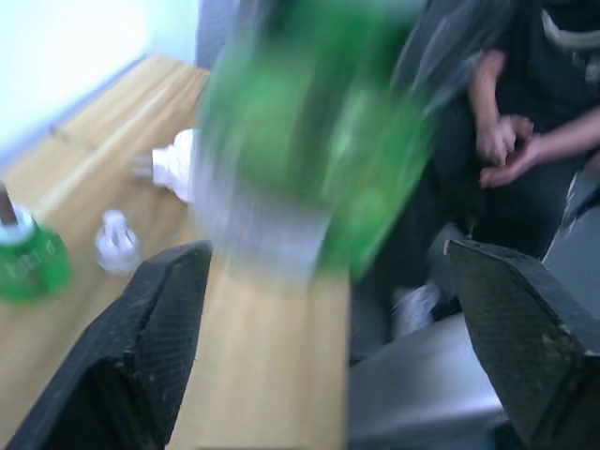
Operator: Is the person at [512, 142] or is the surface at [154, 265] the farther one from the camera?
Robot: the person at [512, 142]
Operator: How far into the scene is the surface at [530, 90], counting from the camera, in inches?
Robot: about 34.9in
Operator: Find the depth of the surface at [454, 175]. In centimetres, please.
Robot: about 91.8cm
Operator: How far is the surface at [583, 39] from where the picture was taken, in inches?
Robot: about 32.9in
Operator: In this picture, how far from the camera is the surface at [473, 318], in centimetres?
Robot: about 8.9cm
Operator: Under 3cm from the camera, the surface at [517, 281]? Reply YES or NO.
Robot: NO
